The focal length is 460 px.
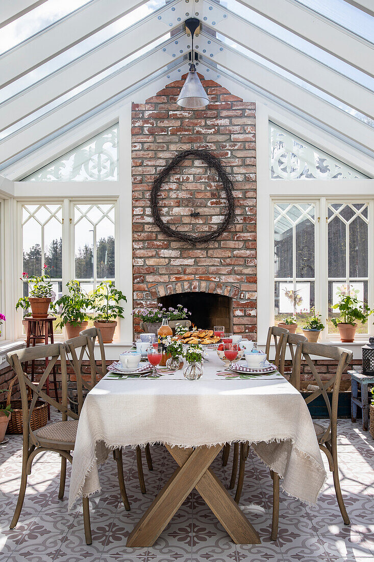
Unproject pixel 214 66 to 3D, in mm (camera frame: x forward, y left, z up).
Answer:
(4707, -283, 2197)

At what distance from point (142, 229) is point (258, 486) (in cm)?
276

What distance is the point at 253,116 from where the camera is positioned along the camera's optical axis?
479cm

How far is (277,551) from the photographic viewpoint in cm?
223

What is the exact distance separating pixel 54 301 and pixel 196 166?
6.86ft

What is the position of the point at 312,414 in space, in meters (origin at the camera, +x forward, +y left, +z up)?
(4.36, -1.19, -1.26)

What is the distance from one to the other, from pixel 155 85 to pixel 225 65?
2.63 feet

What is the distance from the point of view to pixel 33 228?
4973mm

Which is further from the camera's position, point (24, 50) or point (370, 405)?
point (370, 405)

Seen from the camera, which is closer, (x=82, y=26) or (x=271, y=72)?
(x=82, y=26)

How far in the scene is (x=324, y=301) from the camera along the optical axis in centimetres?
486

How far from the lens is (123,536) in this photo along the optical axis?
7.76ft

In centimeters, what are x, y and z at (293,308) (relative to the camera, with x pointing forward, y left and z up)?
(491, -114, -30)

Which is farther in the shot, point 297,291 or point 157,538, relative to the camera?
point 297,291

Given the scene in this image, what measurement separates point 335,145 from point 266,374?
9.96ft

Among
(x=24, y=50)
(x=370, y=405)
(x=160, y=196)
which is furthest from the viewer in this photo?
(x=160, y=196)

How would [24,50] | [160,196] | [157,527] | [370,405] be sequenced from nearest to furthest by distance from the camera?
[157,527], [24,50], [370,405], [160,196]

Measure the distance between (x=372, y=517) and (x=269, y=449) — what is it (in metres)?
0.72

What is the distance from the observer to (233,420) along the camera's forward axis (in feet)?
7.13

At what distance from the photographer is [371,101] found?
3660 millimetres

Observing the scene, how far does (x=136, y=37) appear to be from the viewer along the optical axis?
381 centimetres

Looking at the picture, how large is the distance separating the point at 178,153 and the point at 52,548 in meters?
3.69

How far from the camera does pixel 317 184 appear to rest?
479 centimetres
